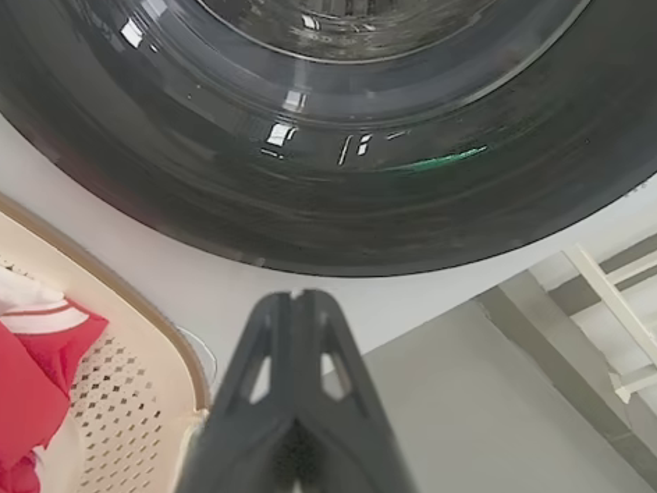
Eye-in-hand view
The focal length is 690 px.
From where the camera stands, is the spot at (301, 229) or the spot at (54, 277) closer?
spot at (301, 229)

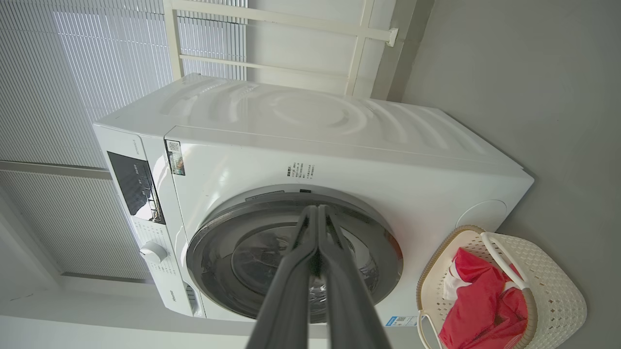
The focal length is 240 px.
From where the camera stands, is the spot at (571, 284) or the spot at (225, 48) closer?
spot at (571, 284)

